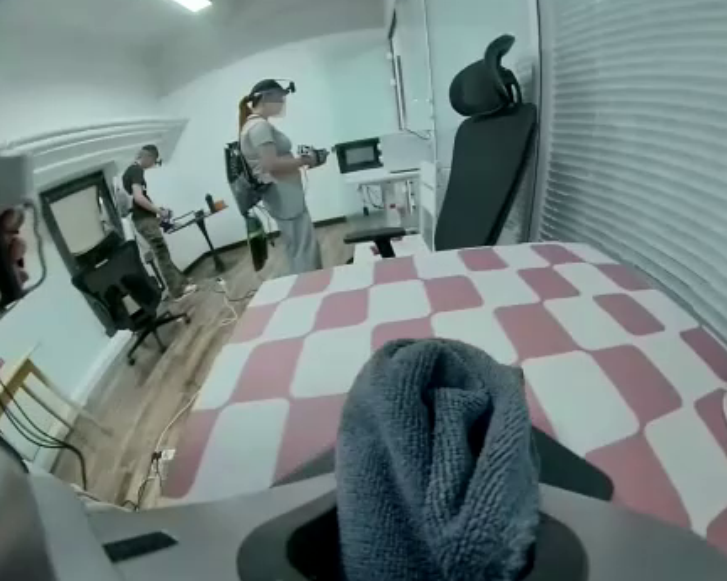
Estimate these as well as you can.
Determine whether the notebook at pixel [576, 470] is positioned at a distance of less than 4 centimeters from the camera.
No
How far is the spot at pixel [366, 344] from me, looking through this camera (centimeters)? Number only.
24.8
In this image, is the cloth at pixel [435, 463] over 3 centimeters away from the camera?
Yes
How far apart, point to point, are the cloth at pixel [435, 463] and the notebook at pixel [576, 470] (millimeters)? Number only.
118
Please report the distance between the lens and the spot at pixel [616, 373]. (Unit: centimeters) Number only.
14.4
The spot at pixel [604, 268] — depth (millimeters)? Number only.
292
